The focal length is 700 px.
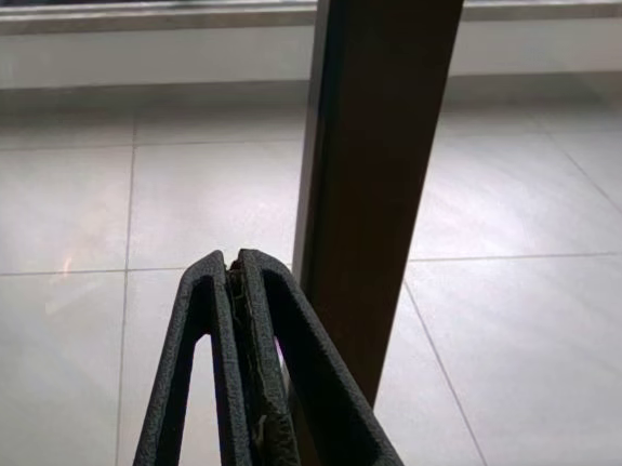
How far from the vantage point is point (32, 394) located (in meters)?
1.169

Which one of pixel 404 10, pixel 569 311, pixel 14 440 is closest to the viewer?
pixel 404 10

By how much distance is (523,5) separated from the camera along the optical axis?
6.723ft

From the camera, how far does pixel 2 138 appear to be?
1740mm

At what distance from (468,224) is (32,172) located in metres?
1.029

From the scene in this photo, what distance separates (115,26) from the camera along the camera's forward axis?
6.091ft

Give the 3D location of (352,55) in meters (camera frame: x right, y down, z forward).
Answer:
(0.028, -0.133, 0.554)

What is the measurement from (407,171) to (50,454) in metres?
0.801

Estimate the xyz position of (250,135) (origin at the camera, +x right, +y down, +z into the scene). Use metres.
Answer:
(-0.162, -0.248, 1.821)

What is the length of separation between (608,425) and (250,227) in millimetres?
775

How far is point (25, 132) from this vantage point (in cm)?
176.2

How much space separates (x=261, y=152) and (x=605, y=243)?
2.616 ft

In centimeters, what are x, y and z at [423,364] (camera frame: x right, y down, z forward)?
(19.7, 24.0, 129.7)

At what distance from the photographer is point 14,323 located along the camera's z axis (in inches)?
50.71

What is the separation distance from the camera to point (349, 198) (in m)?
0.617

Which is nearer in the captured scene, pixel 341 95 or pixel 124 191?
pixel 341 95

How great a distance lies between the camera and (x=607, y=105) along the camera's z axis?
206.9cm

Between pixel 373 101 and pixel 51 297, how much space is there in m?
0.988

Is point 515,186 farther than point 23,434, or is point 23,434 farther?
point 515,186

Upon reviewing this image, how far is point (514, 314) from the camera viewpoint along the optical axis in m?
1.455

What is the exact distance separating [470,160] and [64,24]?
1.105m

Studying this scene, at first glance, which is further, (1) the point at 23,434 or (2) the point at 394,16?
(1) the point at 23,434

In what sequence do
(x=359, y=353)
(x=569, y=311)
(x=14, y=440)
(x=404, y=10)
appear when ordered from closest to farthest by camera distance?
(x=404, y=10), (x=359, y=353), (x=14, y=440), (x=569, y=311)
